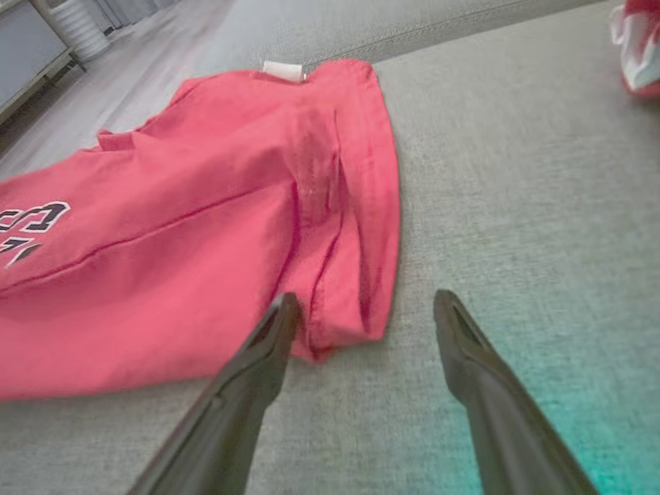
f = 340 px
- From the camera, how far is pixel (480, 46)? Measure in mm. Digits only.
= 225
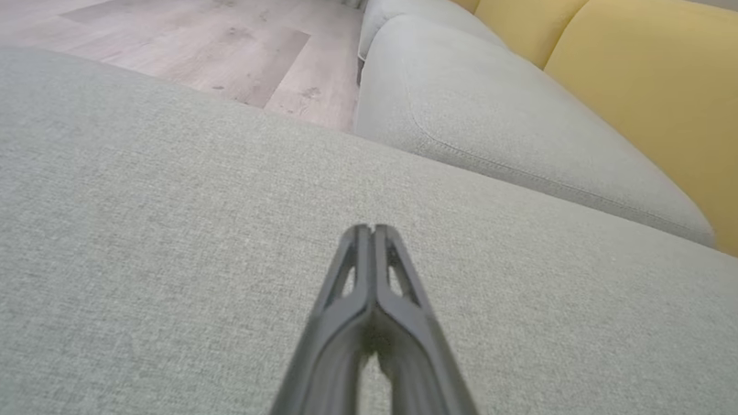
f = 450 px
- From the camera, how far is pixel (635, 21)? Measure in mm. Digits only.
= 1166
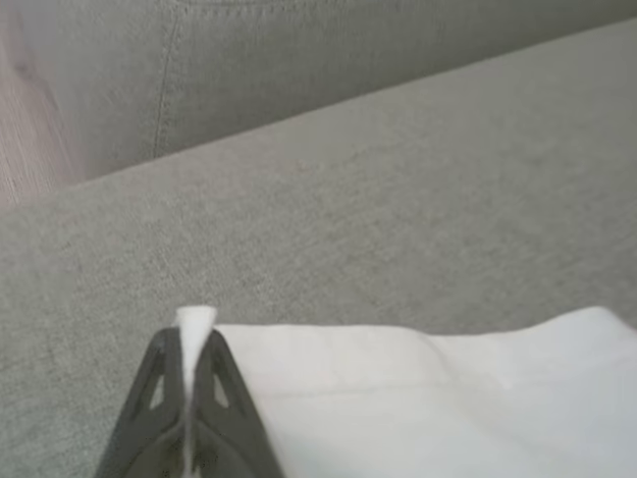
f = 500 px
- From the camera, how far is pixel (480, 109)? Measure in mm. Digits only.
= 215
